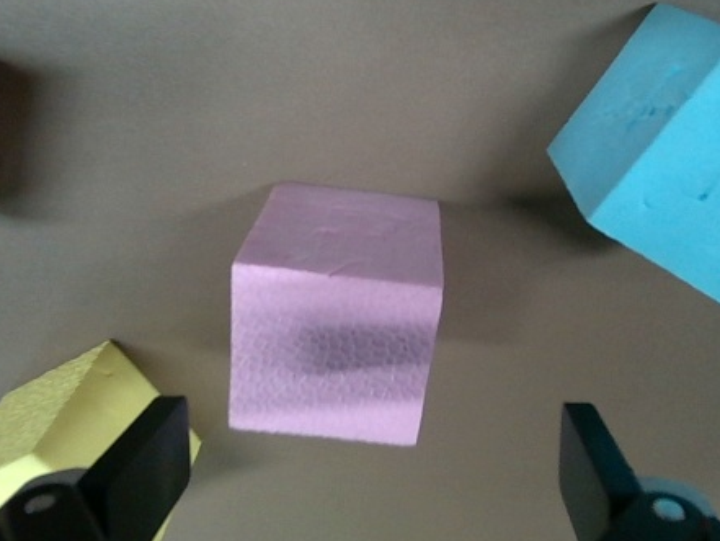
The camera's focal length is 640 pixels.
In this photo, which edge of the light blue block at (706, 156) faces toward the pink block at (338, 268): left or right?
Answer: left
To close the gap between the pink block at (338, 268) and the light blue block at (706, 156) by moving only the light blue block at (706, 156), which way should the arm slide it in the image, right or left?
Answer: left
